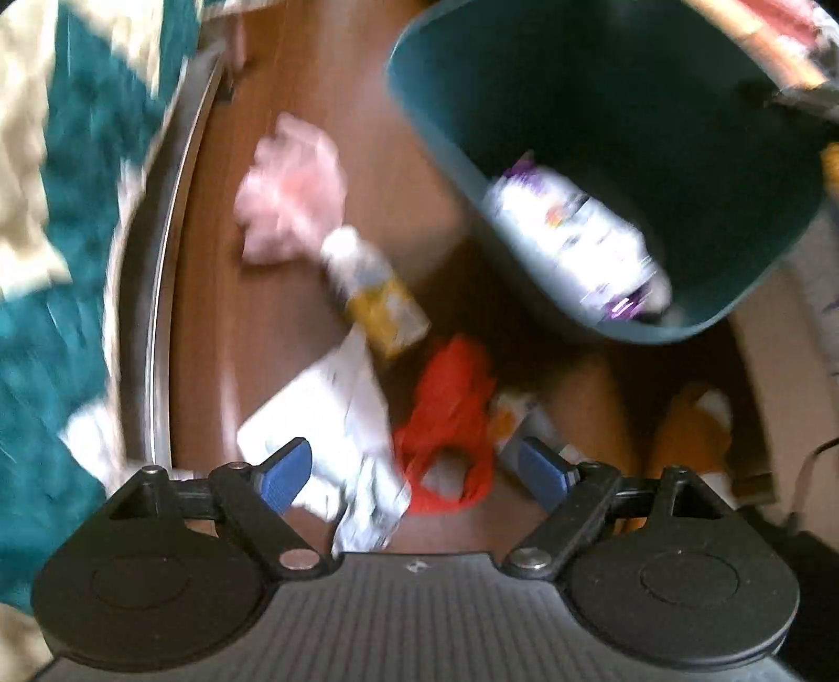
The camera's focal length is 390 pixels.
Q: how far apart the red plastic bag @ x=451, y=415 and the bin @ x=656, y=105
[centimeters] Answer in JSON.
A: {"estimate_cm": 32}
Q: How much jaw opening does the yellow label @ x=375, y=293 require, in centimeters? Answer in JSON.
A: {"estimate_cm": 5}
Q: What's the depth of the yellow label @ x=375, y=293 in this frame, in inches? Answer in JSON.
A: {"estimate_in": 13}
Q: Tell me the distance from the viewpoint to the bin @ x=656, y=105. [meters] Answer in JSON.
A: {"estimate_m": 0.24}
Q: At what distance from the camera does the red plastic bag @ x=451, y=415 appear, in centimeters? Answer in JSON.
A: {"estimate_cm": 30}
